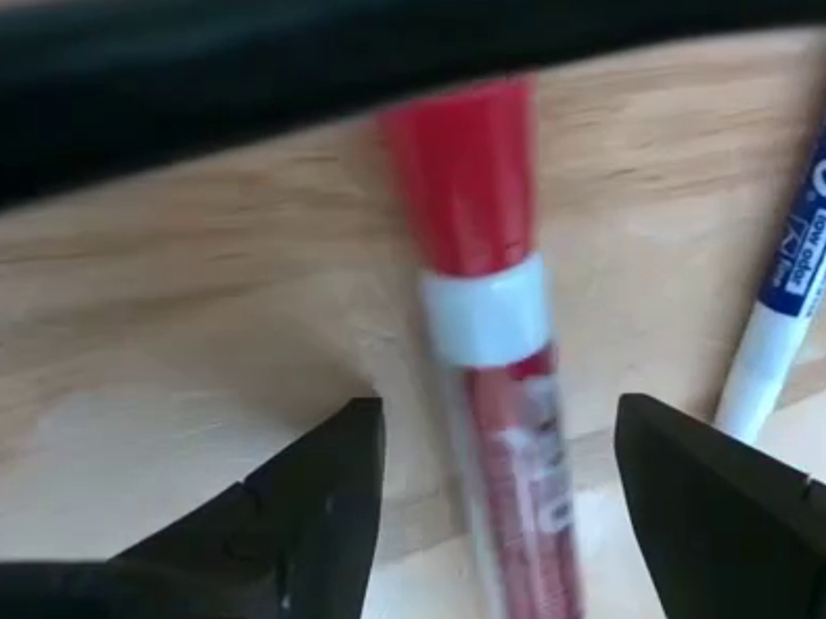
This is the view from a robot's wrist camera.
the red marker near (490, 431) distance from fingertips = 1.9 centimetres.
